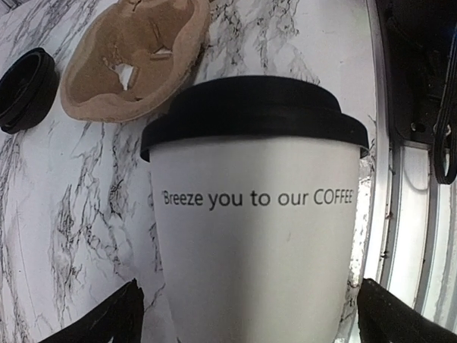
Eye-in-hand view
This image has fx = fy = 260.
The planar move that aligns the end effector with the black lid at column 241, row 105 is 0cm left and 7cm up.
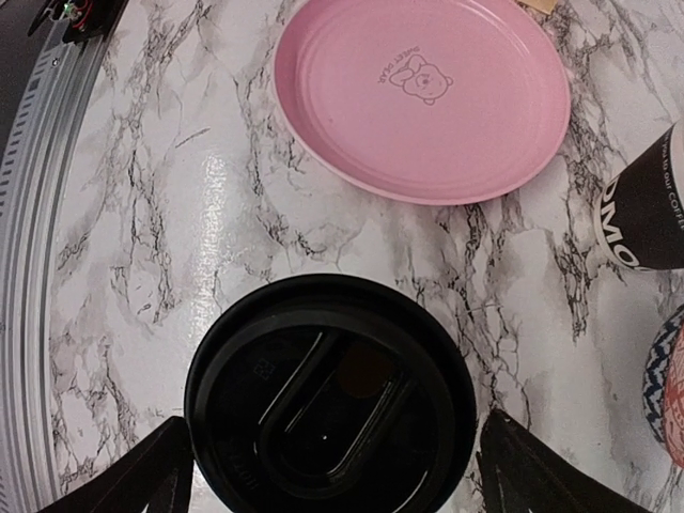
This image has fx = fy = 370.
The planar move that aligns the end effector with the cup at column 639, row 208 is 16cm right and 4cm up.
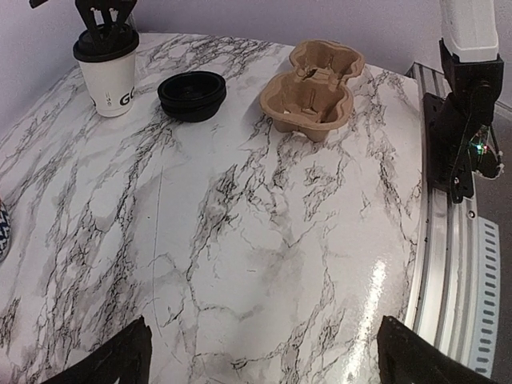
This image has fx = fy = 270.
The planar move that aligns the end effector with the black lid at column 86, row 52 is 22cm left and 14cm up.
